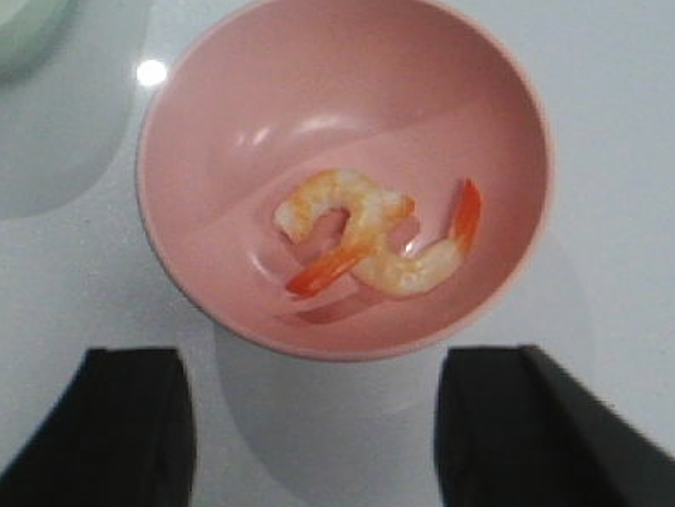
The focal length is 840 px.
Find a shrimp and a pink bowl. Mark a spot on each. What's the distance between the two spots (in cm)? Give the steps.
Shrimp: pixel (393, 273), depth: about 29.6 cm
Pink bowl: pixel (370, 79), depth: about 31.8 cm
Difference across the image: about 7.1 cm
Depth difference = 31.8 - 29.6 = 2.2 cm
Distance = sqrt(difference across the image^2 + depth difference^2) = sqrt(7.1^2 + 2.2^2) = 7.4 cm
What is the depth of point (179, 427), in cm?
10.4
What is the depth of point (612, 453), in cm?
8.5
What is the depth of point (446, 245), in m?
0.298
